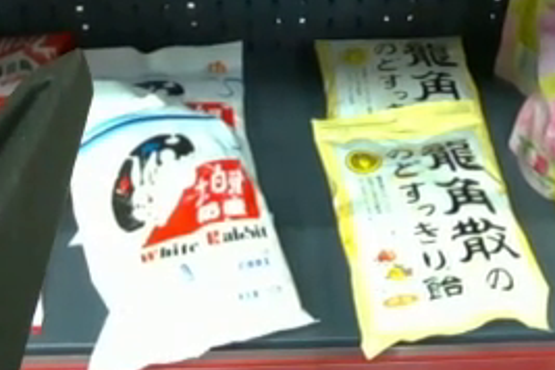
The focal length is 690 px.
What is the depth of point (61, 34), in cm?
58.9
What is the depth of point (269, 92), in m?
0.575
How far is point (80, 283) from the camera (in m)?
0.450
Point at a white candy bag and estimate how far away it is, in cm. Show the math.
Location: (175, 231)
Edges: (133, 104), (202, 352)
Apparent size = sqrt((202 - 133)**2 + (352 - 104)**2) = 257 px
Real size ~ 16.8 cm
Distance = focal length * real size / apparent size = 690 * 16.8 / 257 = 45.1 cm
